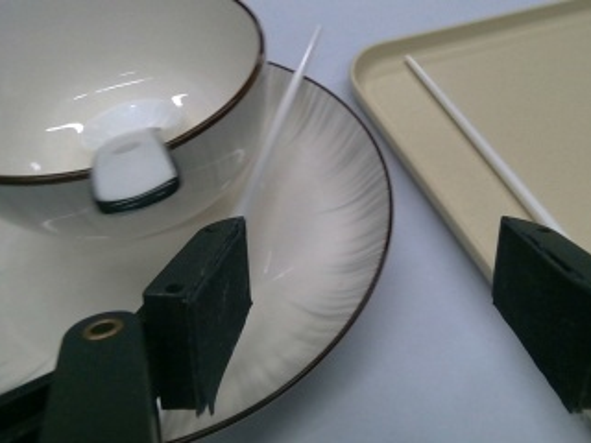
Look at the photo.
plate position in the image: <327, 305>
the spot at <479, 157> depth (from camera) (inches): 7.9
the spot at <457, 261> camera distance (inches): 6.6
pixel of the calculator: No calculator visible.
